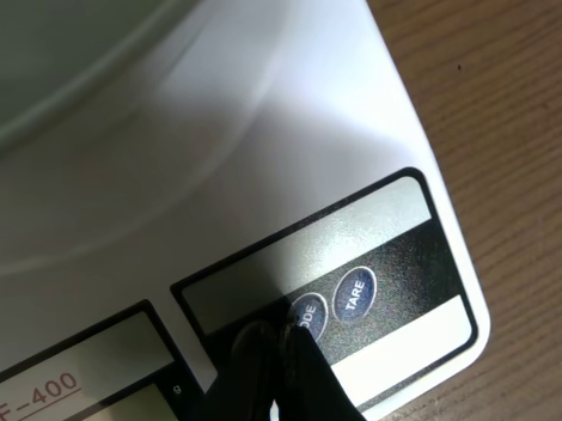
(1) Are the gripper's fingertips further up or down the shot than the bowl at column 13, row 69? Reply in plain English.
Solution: The gripper's fingertips are further down in the shot.
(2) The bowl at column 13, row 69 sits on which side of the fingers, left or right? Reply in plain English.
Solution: Left, as far as I can tell.
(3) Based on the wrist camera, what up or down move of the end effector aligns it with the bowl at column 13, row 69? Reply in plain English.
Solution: Offset is 0.063 metres up.
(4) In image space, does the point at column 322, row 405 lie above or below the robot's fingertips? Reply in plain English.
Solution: The point at column 322, row 405 appears below the robot's fingertips in the picture.
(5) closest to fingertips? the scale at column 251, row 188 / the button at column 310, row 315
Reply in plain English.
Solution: Should be the button.
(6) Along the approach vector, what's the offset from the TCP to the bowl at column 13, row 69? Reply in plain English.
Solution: About 0.024 metres along the axis.
